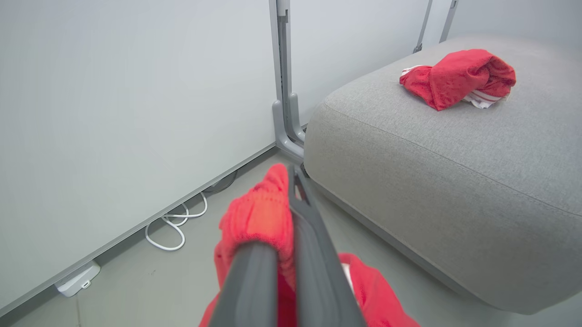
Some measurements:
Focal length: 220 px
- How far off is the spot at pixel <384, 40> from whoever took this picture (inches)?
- About 41.7 inches
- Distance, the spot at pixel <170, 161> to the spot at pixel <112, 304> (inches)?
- About 14.7 inches
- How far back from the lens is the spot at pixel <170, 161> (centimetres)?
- About 58.8 centimetres
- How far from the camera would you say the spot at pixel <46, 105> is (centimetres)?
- About 36.9 centimetres
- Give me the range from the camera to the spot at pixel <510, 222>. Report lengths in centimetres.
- About 30.3 centimetres
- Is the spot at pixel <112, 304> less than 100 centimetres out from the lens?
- Yes
